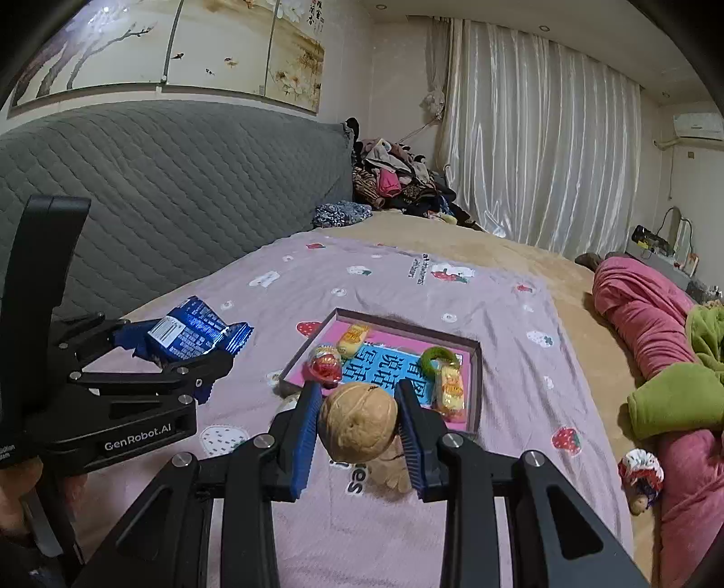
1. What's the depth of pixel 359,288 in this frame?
about 27.8 in
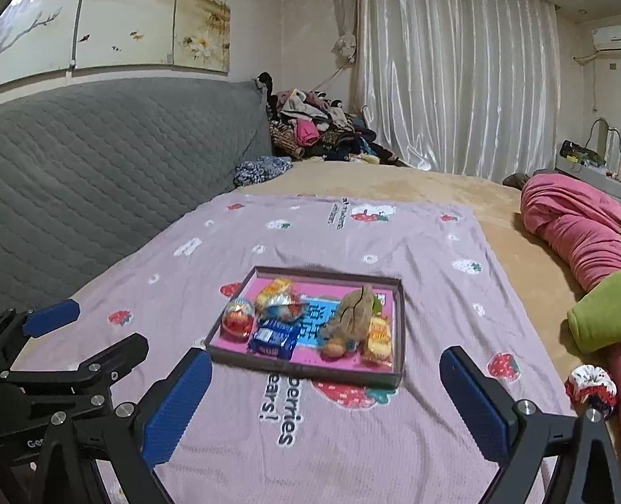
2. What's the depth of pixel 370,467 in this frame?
about 9.2 in
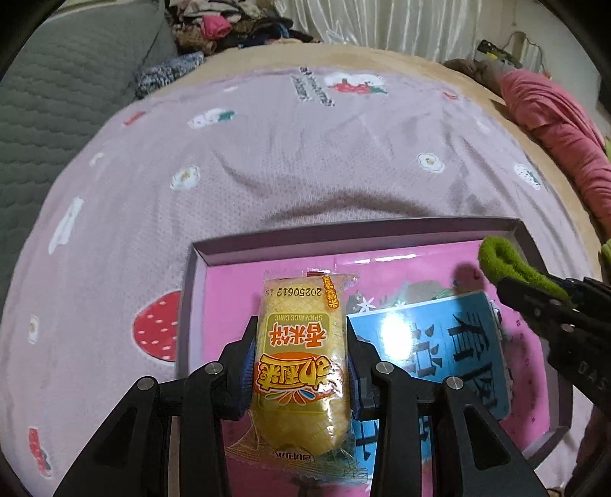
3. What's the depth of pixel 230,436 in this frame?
about 4.5 in
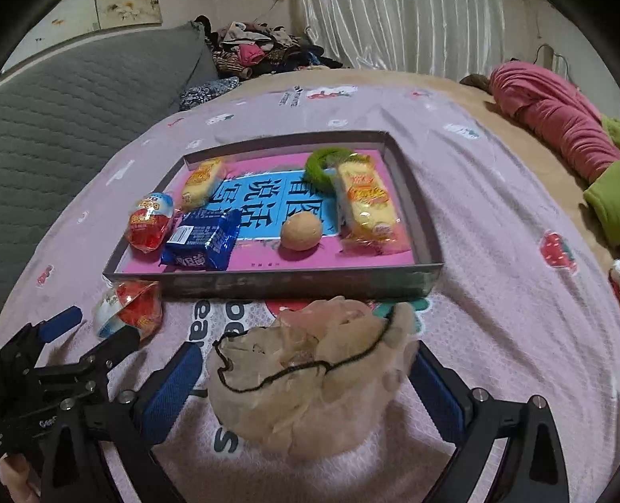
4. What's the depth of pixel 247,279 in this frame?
about 6.5 in
